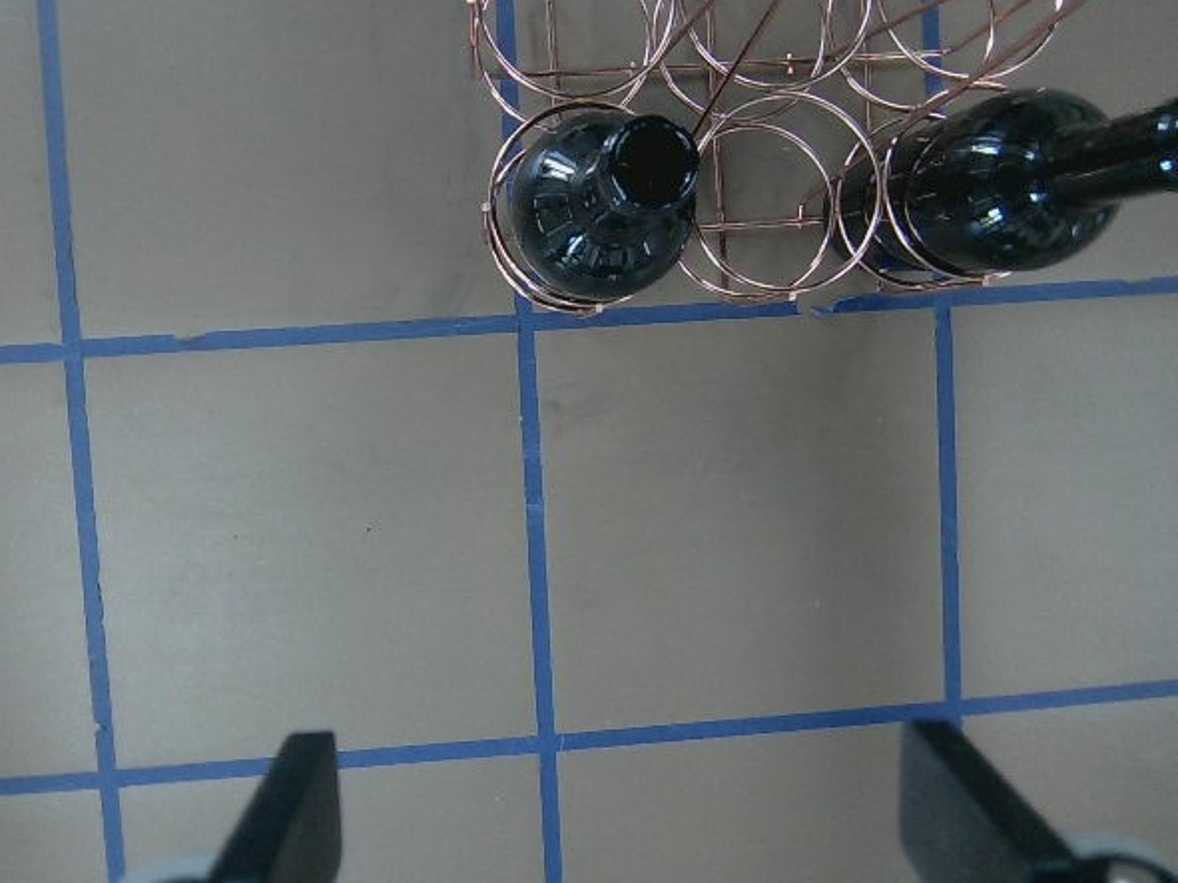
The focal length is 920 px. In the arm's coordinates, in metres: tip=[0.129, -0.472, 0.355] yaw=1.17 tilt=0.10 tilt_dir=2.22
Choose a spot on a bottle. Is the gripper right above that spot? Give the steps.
Bottle: pixel (604, 186)
Where the gripper would land: (537, 505)
Error right in the picture ≈ 0.011 m
Error up in the picture ≈ 0.120 m
Picture right, in the arm's axes = (cos(yaw), sin(yaw)) = (cos(1.17), sin(1.17)) = (0.390, 0.921)
Picture up, in the arm's axes = (-sin(yaw), cos(yaw)) = (-0.921, 0.390)
Move = error right × picture right + error up × picture up = 0.011 × (0.390, 0.921) + 0.120 × (-0.921, 0.390) = (-0.106, 0.057) m
Target = tip + move = (0.129, -0.472) + (-0.106, 0.057) = (0.023, -0.415) m
Length of the move = √((-0.106)² + 0.057²) = 0.120 m
Lined up (within 0.02 m)? 0.120 ≥ 0.02, so no
